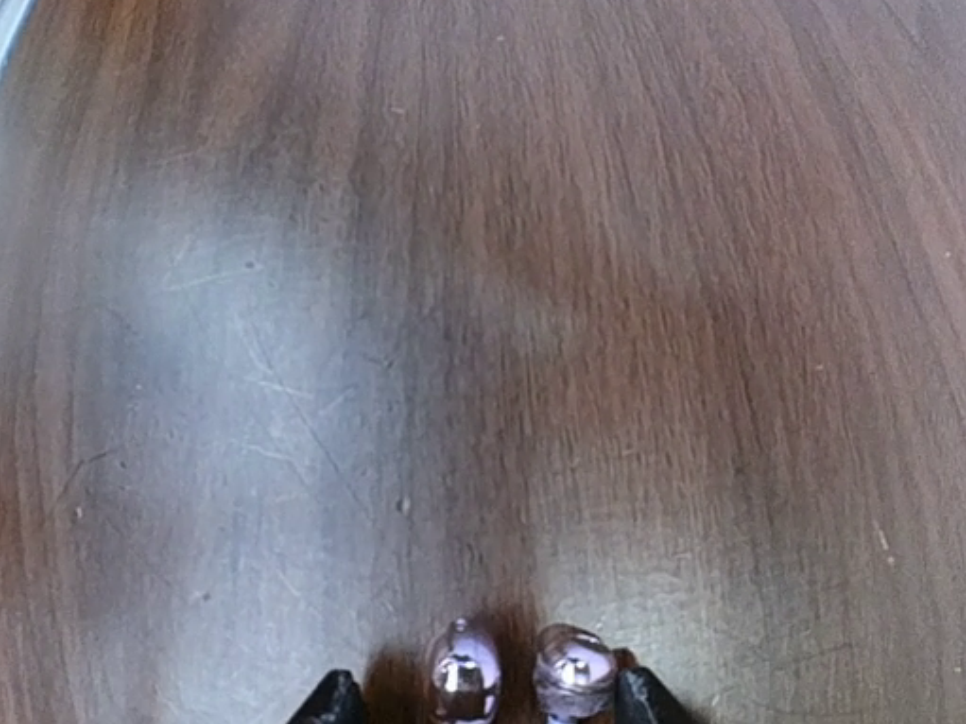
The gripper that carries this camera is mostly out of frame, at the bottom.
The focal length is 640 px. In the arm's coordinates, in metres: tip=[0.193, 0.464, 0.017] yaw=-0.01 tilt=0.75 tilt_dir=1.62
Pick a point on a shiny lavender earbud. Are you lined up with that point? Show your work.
Shiny lavender earbud: pixel (575, 672)
Spot straight below the gripper: (488, 704)
Error right in the picture ≈ 0.014 m
Error up in the picture ≈ 0.005 m
Picture right, in the arm's axes = (cos(yaw), sin(yaw)) = (cos(-0.01), sin(-0.01)) = (1.000, -0.010)
Picture up, in the arm's axes = (-sin(yaw), cos(yaw)) = (0.010, 1.000)
Move = error right * picture right + error up * picture up = 0.014 * (1.000, -0.010) + 0.005 * (0.010, 1.000) = (0.014, 0.005) m
Goal = tip + move = (0.193, 0.464) + (0.014, 0.005) = (0.207, 0.469) m
Length of the move = sqrt(0.014^2 + 0.005^2) = 0.015 m
Lined up (within 0.02 m)? 0.015 < 0.02, so yes
